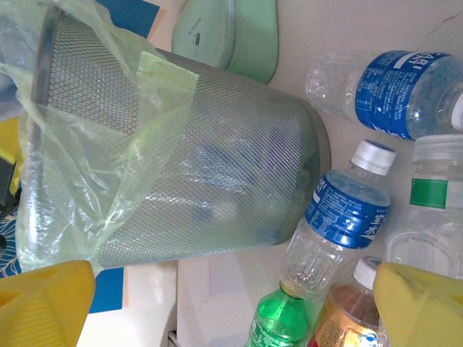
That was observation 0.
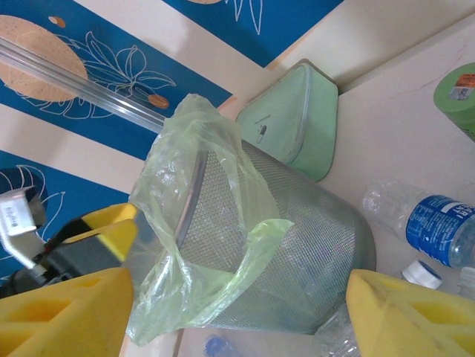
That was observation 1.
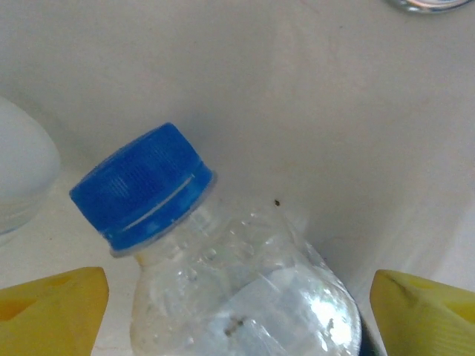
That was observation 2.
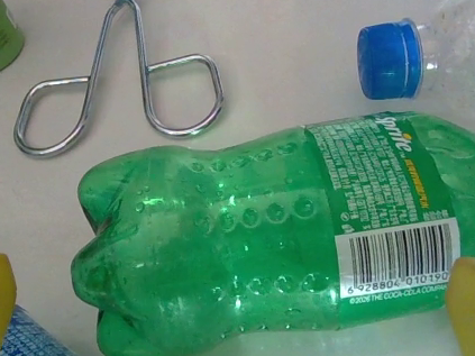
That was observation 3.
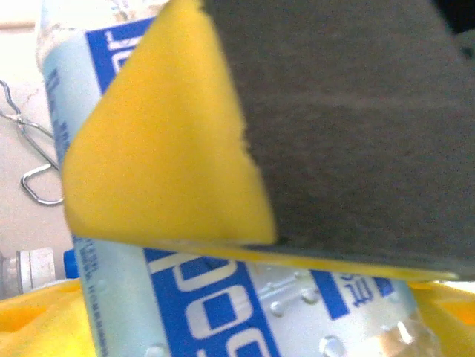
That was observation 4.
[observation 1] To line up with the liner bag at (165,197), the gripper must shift left.
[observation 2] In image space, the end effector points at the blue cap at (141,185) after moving up.
